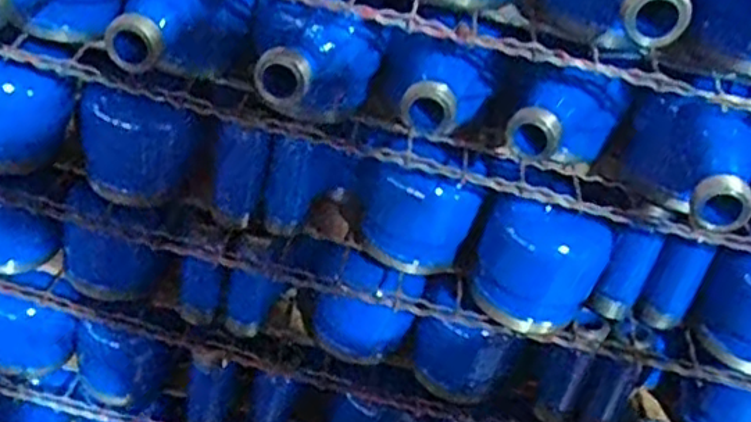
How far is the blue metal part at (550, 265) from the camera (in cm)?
56.8
